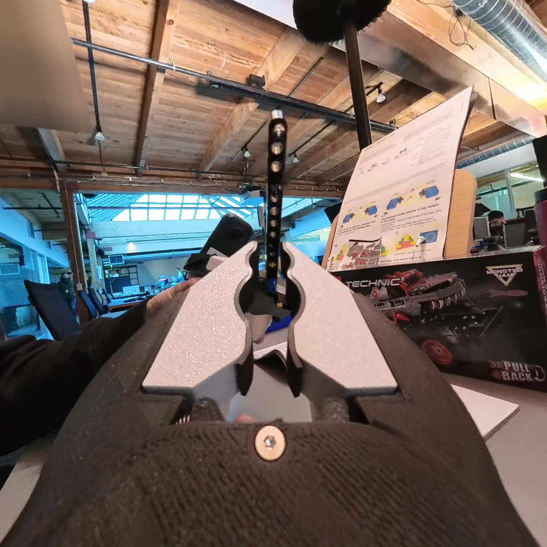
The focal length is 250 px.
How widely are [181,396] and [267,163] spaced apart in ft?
0.309

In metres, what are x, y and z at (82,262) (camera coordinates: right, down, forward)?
(-3.539, -0.210, 4.633)

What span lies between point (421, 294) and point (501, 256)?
9.2cm

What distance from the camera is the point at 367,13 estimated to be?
100.4cm

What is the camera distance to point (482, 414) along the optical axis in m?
0.236

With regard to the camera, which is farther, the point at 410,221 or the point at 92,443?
the point at 410,221

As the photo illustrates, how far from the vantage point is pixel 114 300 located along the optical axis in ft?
15.193

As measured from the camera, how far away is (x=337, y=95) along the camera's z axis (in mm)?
3727

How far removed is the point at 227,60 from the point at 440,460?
3924 millimetres

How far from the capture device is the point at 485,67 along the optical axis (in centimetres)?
296.5

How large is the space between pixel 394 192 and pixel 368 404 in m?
0.590

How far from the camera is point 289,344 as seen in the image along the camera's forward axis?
0.247ft

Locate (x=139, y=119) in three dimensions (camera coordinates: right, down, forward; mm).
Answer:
(-2056, -2358, 3775)

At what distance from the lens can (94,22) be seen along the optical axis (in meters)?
2.312

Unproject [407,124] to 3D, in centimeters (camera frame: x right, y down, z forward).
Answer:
(33.6, -37.6, 63.2)

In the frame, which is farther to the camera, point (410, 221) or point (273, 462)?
point (410, 221)

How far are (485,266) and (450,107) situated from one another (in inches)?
18.04

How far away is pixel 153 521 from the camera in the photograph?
0.041m

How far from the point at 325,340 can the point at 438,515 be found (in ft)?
0.133

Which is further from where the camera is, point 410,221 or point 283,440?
point 410,221

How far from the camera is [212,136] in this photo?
15.009 feet
